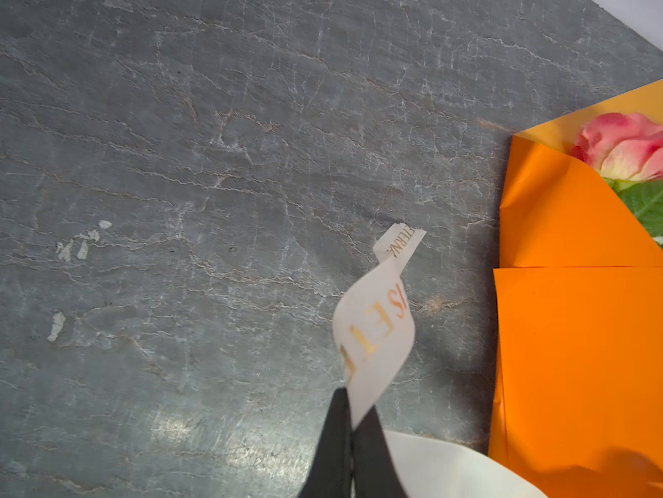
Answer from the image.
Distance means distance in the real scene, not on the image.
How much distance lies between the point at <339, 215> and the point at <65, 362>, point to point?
approx. 0.21 m
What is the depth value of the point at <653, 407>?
approx. 0.20 m
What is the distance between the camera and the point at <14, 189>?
approx. 0.20 m
